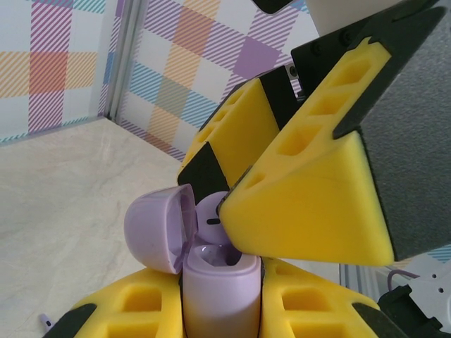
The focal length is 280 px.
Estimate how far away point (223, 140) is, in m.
0.122
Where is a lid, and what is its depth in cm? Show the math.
Pixel: (160, 222)
Opposite edges: (156, 191), (165, 271)
Size in the image = sqrt((165 - 156)**2 + (271 - 191)**2) = 81 px
Physical size ~ 2.0 cm
Depth = focal length * physical size / size in the image = 280 * 2.0 / 81 = 6.9 cm
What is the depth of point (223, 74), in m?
0.691
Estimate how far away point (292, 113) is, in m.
0.135
